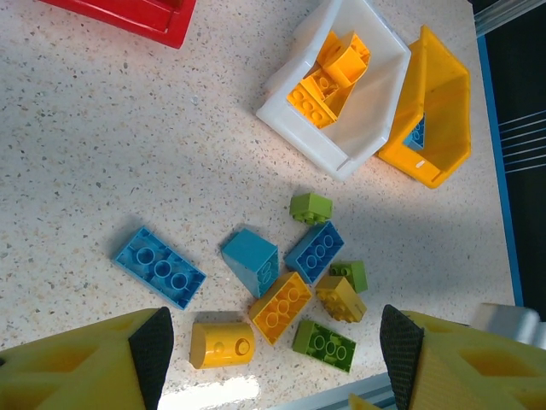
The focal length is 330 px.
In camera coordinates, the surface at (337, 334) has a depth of 333 mm.
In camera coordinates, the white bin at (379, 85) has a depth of 390 mm.
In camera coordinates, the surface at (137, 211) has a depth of 265 mm.
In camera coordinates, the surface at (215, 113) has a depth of 320 mm.
